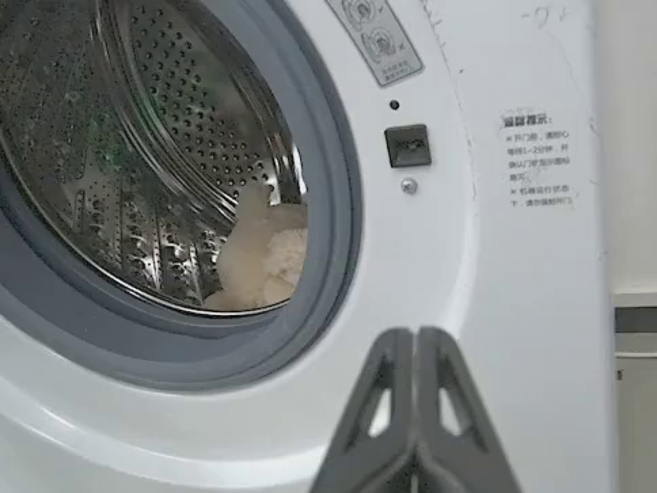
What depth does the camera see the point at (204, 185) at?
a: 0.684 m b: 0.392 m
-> a
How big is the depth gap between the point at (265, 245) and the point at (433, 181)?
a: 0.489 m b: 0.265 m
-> b
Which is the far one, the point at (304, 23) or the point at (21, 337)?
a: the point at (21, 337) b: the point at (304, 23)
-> a
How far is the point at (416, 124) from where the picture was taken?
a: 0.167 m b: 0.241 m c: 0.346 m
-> c
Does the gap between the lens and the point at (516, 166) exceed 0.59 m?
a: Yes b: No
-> b
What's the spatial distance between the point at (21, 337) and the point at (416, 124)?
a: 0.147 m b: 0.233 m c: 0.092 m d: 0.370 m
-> d
